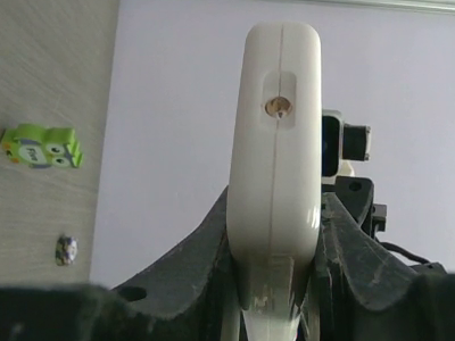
- Estimate depth: the green toy at (38, 146). Tell me briefly.
- 493 mm from the camera.
- How long does the green toy at (38, 146) measure from end to end? Tell me briefly.
- 74 mm end to end.
